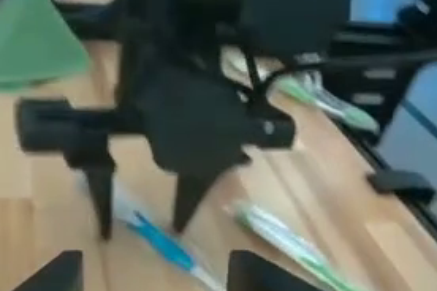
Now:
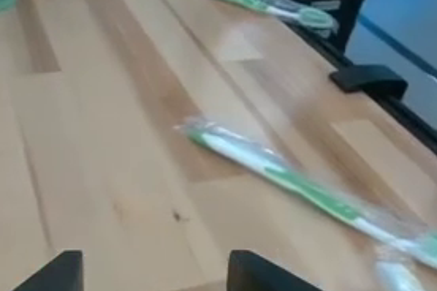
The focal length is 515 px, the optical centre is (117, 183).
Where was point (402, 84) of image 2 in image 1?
[432, 192]
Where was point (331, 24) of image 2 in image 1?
[372, 126]
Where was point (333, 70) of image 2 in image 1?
[370, 171]
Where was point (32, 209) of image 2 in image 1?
[96, 266]
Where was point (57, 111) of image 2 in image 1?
[122, 178]
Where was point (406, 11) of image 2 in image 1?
out of view
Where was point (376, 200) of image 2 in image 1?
out of view
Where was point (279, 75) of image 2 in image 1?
[321, 169]
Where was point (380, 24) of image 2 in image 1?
[419, 106]
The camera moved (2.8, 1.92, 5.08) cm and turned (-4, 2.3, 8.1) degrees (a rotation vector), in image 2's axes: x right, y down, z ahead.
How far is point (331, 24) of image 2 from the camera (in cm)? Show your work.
In image 1: (372, 126)
Lens distortion: small
Without the rotation = (372, 126) rotated by (4, -2.3, -8.1) degrees = (337, 57)
Shift in y = 57 - 24 = 33 px
Pixels from centre = 57 - 183 = -126 px
Depth = (focal length · move down - pixels from centre · move ahead) / shift = (515 · 1.92 - (-126) · 5.08) / 33 = (988.8 - (-640.08)) / 33 = 1628.88 / 33 = 49.4 cm
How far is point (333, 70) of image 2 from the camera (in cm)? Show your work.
In image 1: (370, 171)
Lens distortion: small
Without the rotation = (370, 171) rotated by (4, -2.3, -8.1) degrees = (340, 102)
Shift in y = 102 - 70 = 32 px
Pixels from centre = 102 - 183 = -81 px
Depth = (focal length · move down - pixels from centre · move ahead) / shift = (515 · 1.92 - (-81) · 5.08) / 32 = (988.8 - (-411.48)) / 32 = 1400.28 / 32 = 43.8 cm
